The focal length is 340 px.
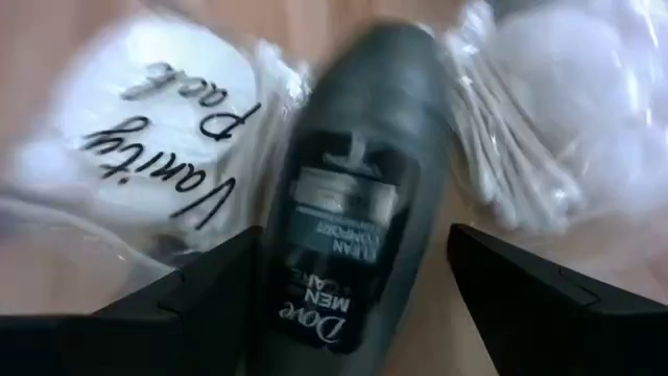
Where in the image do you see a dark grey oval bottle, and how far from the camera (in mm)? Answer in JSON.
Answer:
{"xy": [350, 157], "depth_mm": 82}

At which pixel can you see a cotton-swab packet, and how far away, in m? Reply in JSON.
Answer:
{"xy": [553, 125], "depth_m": 0.115}

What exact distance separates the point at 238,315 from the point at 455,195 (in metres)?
0.080

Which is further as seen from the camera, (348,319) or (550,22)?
(550,22)

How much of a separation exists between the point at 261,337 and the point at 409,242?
0.043 m

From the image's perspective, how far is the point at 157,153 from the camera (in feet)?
0.373

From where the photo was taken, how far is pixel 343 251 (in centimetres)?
7.8

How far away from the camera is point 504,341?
0.080 metres

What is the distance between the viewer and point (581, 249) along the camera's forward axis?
10.8 centimetres

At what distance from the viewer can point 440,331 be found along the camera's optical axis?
0.101 metres

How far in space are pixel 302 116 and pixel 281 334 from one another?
0.056 m

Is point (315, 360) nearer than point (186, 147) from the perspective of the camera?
Yes

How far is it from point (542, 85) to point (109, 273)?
0.530ft

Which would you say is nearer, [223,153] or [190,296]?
[190,296]

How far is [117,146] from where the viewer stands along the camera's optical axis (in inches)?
4.45

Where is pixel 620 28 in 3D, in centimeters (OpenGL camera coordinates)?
(9.8, 5.3, -11.5)

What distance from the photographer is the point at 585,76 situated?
4.47 inches

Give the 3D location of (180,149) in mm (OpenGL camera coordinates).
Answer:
(-51, 12, -115)

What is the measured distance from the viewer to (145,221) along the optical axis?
0.113m
